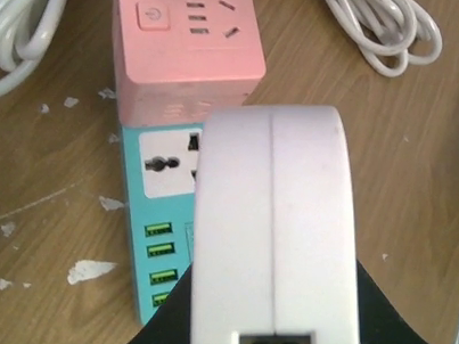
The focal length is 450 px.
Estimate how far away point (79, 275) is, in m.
0.220
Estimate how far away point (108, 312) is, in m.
0.218
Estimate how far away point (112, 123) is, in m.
0.253
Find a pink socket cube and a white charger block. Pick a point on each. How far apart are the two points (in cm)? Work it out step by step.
Pink socket cube: at (188, 49), depth ≈ 18.5 cm
White charger block: at (273, 265), depth ≈ 5.8 cm
Gap in the image plane ≈ 5.7 cm
Depth gap = 18.5 - 5.8 = 12.7 cm
Distance = √(gap in the image plane² + depth gap²) = √(5.7² + 12.7²) = 13.9 cm
